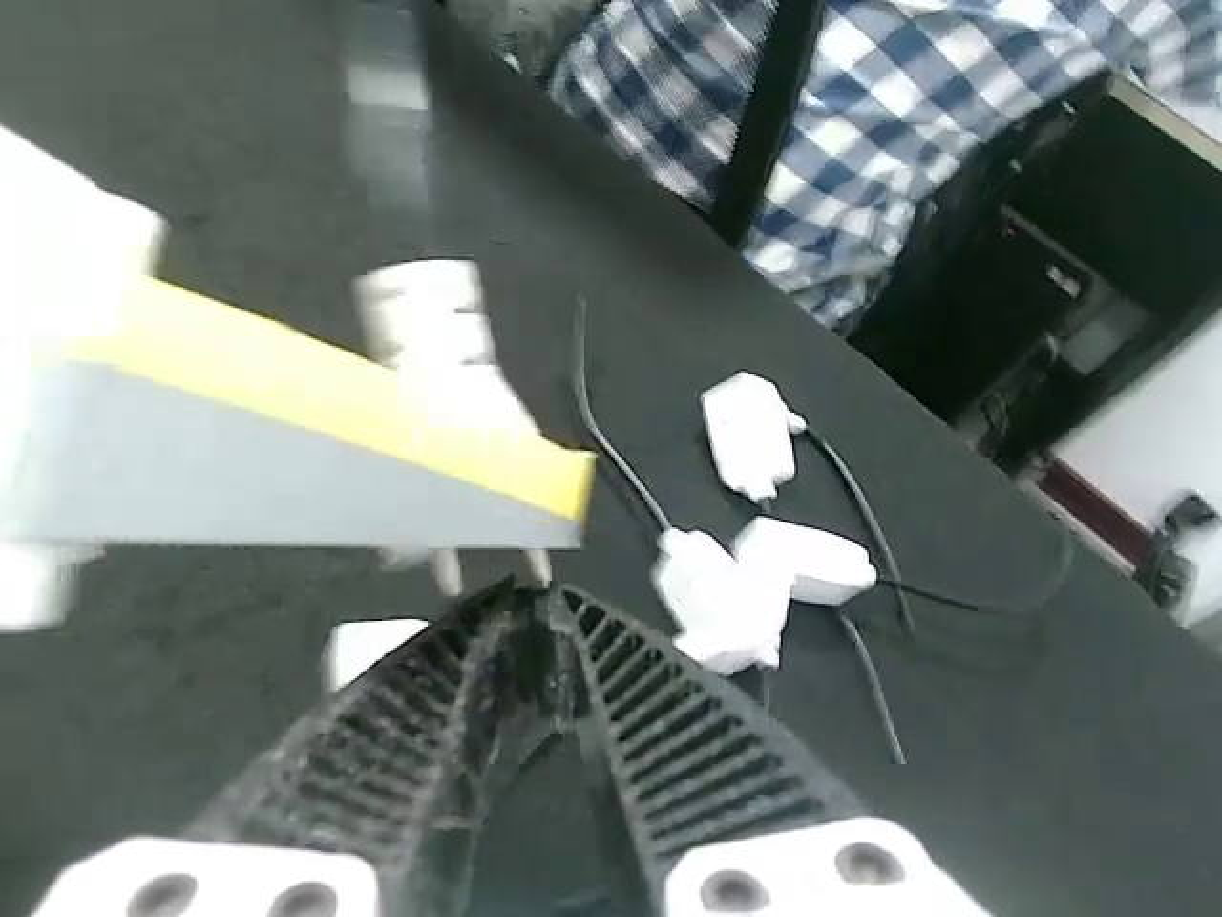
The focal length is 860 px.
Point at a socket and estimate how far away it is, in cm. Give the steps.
Pixel: (749, 426)
Opposite edges: (727, 379), (780, 485)
Size in pixels = sqrt((780 - 727)^2 + (485 - 379)^2) = 119 px
Physical size: about 5.2 cm
Distance from the camera = focal length * physical size / size in pixels = 860 * 5.2 / 119 = 37.6 cm
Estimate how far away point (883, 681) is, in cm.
33.5
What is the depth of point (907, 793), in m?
0.31
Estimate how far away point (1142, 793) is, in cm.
34.5
